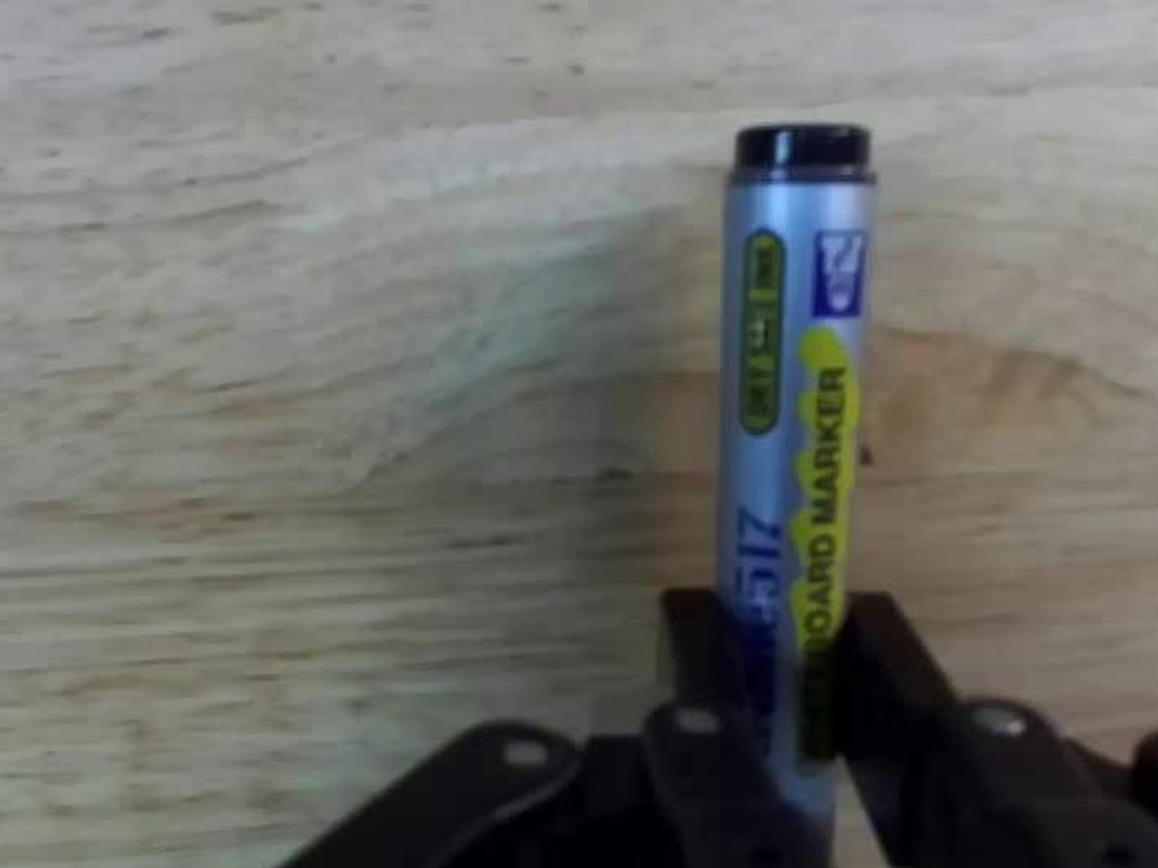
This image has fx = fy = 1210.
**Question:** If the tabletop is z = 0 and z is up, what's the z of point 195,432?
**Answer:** It's 0.000m up.

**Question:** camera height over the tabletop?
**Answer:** The camera is at 0.175m.

